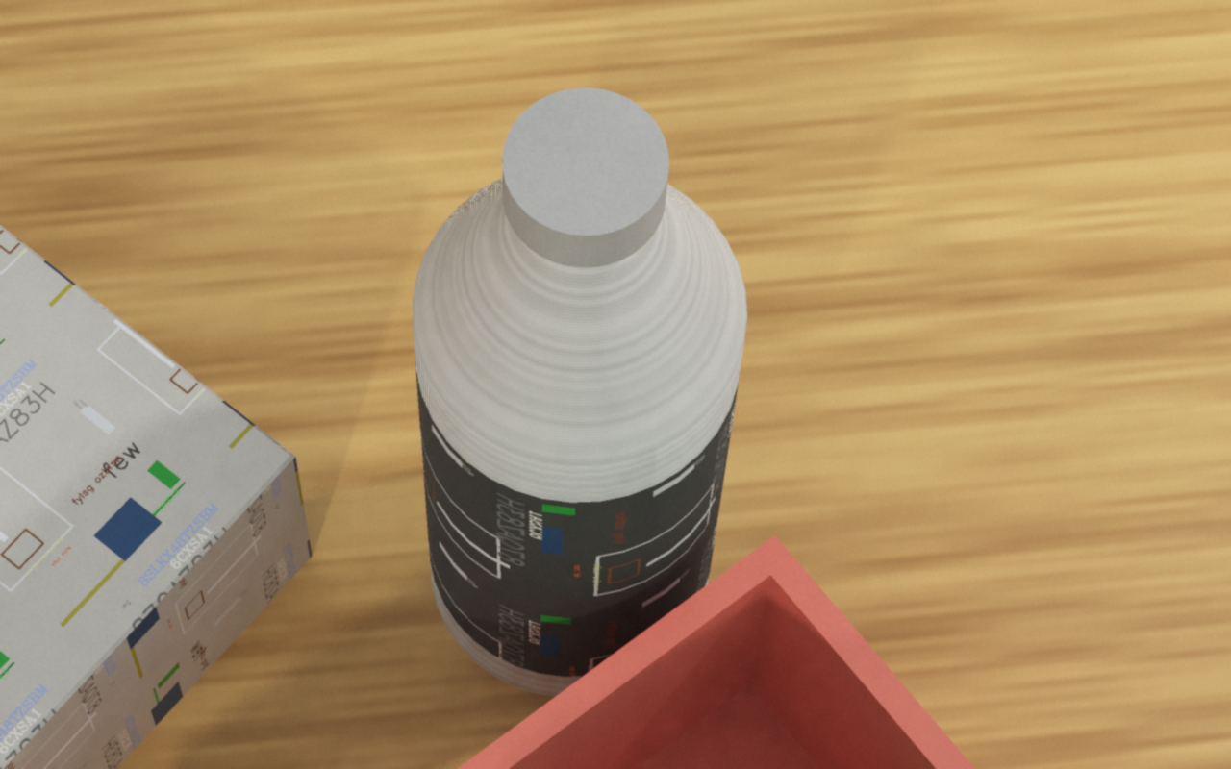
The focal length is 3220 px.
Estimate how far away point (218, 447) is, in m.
0.705
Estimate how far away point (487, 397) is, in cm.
61.7
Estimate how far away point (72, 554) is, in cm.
69.4
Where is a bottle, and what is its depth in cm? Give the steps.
Pixel: (574, 393)
Edges: (418, 400), (738, 382)
Size in the image = √((738 − 418)² + (400 − 382)²) = 321 px
Actual size ≈ 6.5 cm
Depth = focal length × actual size / size in the image = 3220 × 6.5 / 321 = 65.2 cm
